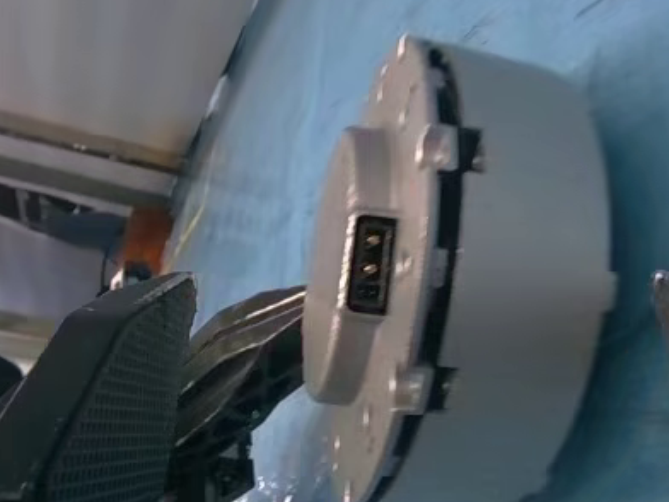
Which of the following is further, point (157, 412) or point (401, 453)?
point (401, 453)

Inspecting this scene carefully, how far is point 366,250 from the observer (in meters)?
0.110

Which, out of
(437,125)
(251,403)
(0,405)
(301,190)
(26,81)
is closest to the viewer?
(0,405)

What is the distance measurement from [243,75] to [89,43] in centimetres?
28.4

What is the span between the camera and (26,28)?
869 millimetres

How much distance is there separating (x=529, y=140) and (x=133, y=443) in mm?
78

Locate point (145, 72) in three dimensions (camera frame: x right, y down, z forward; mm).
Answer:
(-259, -246, 921)

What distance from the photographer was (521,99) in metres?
0.116

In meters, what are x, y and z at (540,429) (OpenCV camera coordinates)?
(0.036, 0.031, 0.117)

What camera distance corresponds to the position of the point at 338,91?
1.148 ft

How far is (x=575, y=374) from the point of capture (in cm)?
11.3

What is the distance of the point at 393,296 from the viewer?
11.3 centimetres

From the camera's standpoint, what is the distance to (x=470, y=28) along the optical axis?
8.74 inches

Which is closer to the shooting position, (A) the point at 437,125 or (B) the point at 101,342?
(B) the point at 101,342

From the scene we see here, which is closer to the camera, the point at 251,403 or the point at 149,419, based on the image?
the point at 149,419

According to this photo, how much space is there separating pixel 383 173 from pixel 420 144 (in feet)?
0.036

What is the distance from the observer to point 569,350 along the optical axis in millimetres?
112

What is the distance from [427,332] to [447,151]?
29mm

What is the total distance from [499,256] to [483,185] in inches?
0.47

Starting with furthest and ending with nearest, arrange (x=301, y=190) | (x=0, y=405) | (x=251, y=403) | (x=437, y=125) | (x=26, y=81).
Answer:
(x=26, y=81) > (x=301, y=190) > (x=251, y=403) > (x=437, y=125) > (x=0, y=405)

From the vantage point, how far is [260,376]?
0.589 feet

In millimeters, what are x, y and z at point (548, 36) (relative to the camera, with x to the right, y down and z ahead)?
(58, -58, 178)

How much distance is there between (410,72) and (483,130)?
0.017 metres
